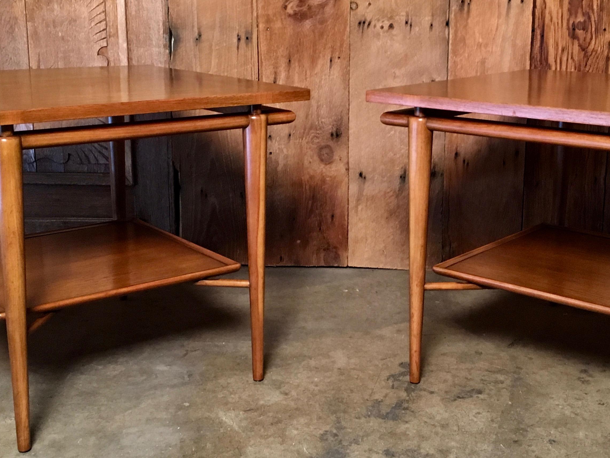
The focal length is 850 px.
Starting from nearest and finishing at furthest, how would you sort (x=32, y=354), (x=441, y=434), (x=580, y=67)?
(x=441, y=434), (x=32, y=354), (x=580, y=67)

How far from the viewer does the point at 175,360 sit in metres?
2.26

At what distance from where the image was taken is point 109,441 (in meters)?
1.87

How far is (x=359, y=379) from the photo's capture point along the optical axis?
2.15 m

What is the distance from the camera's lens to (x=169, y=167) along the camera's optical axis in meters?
2.97

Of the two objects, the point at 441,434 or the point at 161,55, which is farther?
the point at 161,55

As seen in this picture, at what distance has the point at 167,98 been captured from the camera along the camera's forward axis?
1.79 m

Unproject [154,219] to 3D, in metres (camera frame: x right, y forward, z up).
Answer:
(-0.53, 3.03, 0.04)

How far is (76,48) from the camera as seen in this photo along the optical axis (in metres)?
2.89

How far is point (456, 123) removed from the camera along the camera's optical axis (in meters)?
1.89

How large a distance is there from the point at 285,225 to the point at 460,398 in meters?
1.14

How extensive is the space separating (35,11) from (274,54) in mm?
806

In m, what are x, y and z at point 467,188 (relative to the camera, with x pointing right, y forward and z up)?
(0.56, 2.92, 0.14)

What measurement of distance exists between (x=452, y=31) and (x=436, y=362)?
114 cm

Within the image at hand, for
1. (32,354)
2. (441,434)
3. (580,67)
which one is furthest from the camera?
(580,67)

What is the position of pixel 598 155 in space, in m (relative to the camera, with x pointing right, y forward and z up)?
(0.99, 2.84, 0.25)

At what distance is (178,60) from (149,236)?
2.54ft

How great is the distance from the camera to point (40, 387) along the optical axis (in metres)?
2.13

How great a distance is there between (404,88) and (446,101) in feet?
0.70

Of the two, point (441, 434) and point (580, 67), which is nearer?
point (441, 434)

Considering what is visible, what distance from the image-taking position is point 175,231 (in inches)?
119

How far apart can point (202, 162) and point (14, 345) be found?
1.30 meters

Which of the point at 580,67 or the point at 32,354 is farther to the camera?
the point at 580,67
